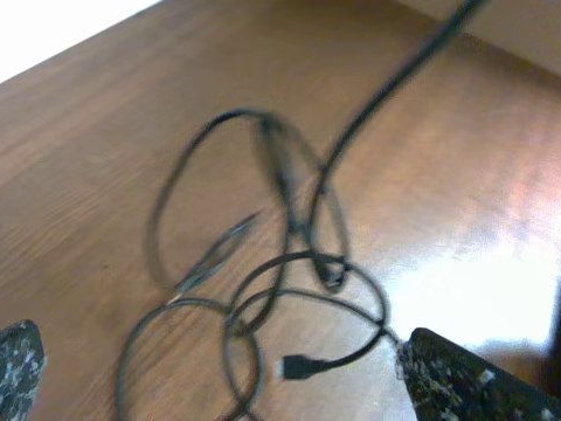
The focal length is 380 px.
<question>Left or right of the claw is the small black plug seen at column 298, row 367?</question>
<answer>For the small black plug seen at column 298, row 367, it's right.</answer>
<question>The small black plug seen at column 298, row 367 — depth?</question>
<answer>35.6 cm or so.</answer>
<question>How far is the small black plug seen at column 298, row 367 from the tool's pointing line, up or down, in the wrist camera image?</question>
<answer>Just 21.7 cm down.</answer>
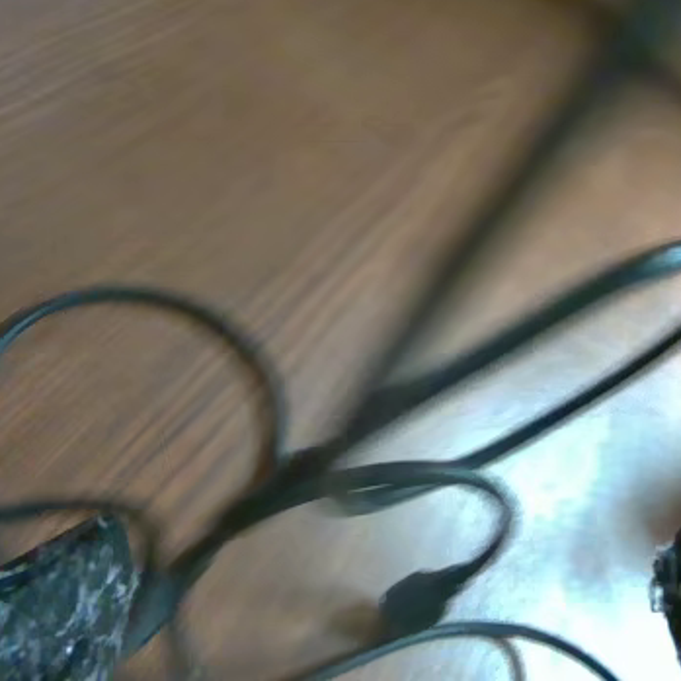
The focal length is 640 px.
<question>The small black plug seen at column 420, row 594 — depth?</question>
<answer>28.3 cm or so.</answer>
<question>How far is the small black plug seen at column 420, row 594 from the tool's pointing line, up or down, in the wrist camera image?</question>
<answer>Just 15.8 cm down.</answer>
